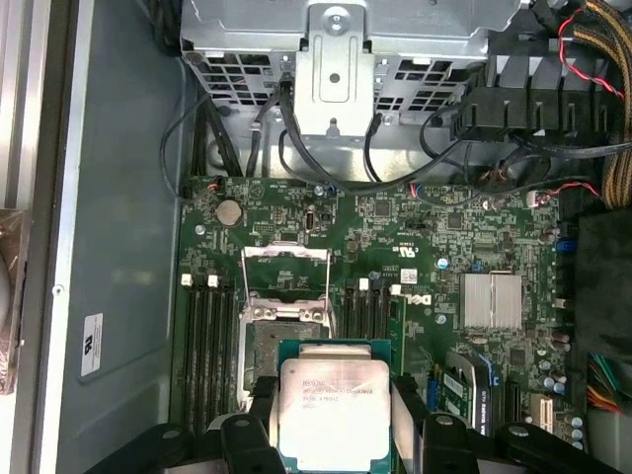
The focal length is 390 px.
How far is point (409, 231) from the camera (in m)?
0.31
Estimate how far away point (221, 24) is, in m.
0.24
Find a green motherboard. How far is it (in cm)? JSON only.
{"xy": [402, 251], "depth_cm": 31.2}
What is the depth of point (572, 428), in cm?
29.9
